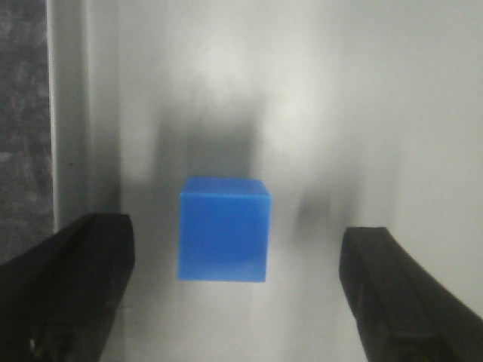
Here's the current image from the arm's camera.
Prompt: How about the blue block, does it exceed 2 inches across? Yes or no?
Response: no

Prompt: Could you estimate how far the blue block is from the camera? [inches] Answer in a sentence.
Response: The camera is 5.3 inches from the blue block.

